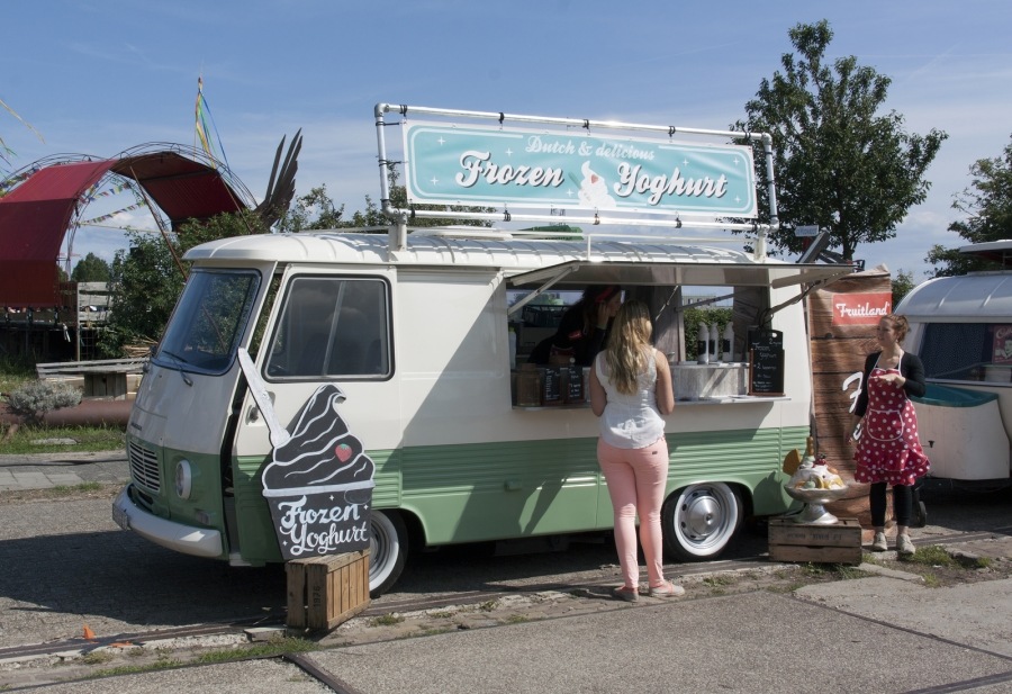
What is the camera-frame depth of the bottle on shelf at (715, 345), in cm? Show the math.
Opposite edges: (714, 321), (714, 363)
Actual size parallel to the image plane ≈ 31.2 cm
Size in pixels = 363 - 321 = 42 px
Focal length ≈ 1050 px
Distance from the camera = focal length · actual size / size in pixels = 1050 · 31.2 / 42 = 780.0 cm
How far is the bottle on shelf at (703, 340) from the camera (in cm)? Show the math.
Opposite edges: (704, 322), (703, 364)
Actual size parallel to the image plane ≈ 30.9 cm
Size in pixels = √((704 - 703)² + (364 - 322)²) = 42 px
Distance from the camera = focal length · actual size / size in pixels = 1050 · 30.9 / 42 = 772.5 cm
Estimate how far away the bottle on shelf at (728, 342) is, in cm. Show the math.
Opposite edges: (728, 321), (727, 362)
Actual size parallel to the image plane ≈ 31.6 cm
Size in pixels = √((728 - 727)² + (362 - 321)²) = 41 px
Distance from the camera = focal length · actual size / size in pixels = 1050 · 31.6 / 41 = 809.3 cm
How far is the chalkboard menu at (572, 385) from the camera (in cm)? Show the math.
Opposite edges: (574, 366), (574, 404)
Actual size parallel to the image plane ≈ 25.5 cm
Size in pixels = 404 - 366 = 38 px
Distance from the camera = focal length · actual size / size in pixels = 1050 · 25.5 / 38 = 704.6 cm
